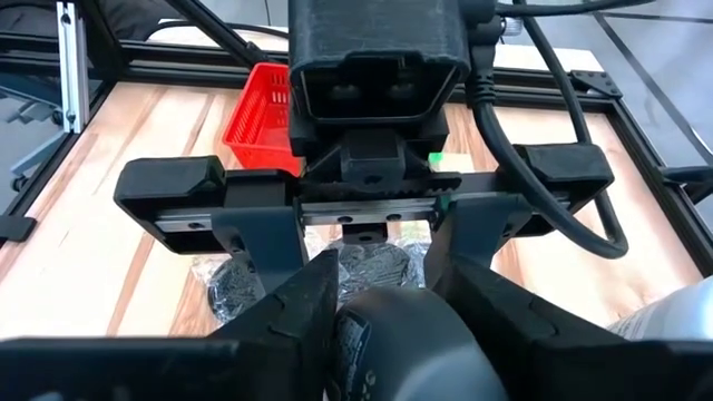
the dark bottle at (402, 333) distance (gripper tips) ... 4.0 cm
